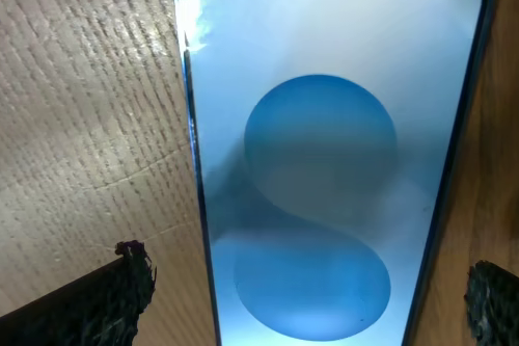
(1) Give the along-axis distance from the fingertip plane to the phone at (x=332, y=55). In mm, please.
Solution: I'd say 18 mm.
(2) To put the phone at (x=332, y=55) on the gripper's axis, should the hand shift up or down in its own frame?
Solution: It's up.
